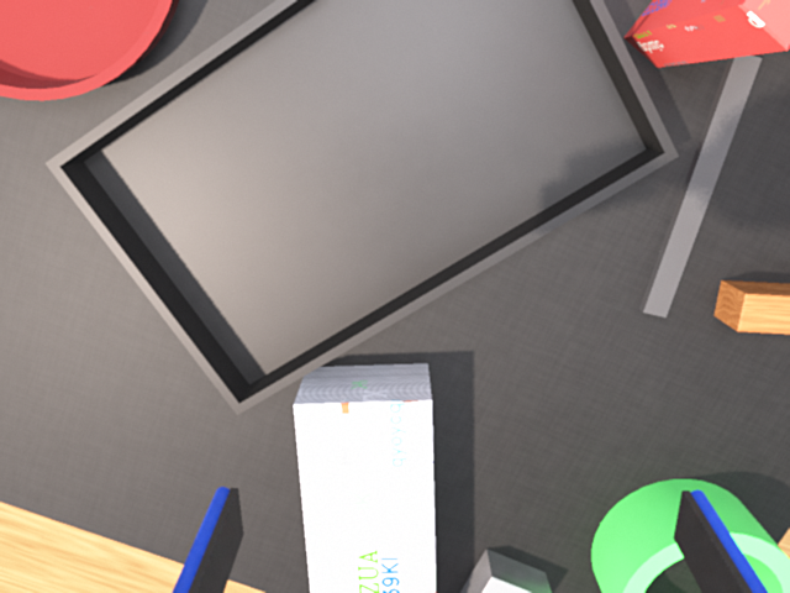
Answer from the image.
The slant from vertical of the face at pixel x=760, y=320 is 90 deg.
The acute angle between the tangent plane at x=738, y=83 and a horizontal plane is 0 deg.
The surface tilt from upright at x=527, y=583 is 1 deg.
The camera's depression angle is 73 deg.
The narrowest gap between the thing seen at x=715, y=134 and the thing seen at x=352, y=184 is 1.9 centimetres.
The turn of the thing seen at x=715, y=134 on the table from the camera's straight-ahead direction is 12 deg.
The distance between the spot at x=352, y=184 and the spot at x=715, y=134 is 17.6 centimetres.
